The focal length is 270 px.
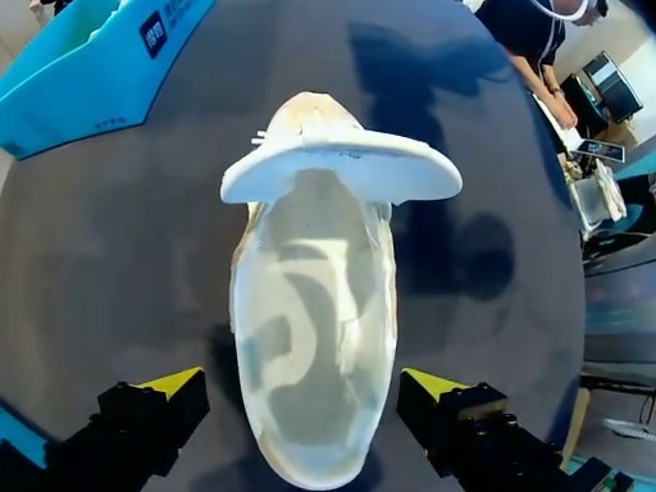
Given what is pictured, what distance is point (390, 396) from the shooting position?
0.691ft

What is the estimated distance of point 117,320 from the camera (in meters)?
0.189

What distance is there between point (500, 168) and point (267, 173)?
1.120 feet

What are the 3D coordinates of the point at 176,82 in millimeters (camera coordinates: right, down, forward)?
(-189, -219, 265)

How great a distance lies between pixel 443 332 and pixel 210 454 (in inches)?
9.68

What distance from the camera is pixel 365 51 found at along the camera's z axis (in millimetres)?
319

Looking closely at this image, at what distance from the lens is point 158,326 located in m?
0.196

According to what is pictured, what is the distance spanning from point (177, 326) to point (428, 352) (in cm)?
22.7

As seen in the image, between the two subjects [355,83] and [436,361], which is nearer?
[436,361]

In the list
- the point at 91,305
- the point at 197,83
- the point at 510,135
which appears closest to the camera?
the point at 91,305

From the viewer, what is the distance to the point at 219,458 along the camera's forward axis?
0.567 feet

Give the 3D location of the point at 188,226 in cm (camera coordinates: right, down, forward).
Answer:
(-12.5, -2.0, 22.2)

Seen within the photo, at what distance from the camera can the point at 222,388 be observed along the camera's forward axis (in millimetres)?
192

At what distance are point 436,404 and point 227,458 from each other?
214mm

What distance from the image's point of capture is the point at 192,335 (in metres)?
0.200

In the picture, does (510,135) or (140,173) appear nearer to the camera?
(140,173)

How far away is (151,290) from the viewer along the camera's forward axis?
203 mm

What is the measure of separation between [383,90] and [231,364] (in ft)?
1.138

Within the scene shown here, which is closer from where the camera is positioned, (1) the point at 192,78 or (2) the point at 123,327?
(2) the point at 123,327

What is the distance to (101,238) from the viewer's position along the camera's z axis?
0.673 feet

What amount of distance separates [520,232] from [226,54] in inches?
17.63

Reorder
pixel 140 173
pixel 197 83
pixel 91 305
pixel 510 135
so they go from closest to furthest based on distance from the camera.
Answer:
pixel 91 305 → pixel 140 173 → pixel 197 83 → pixel 510 135

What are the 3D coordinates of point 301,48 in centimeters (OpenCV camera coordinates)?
(-2.9, -27.8, 30.4)
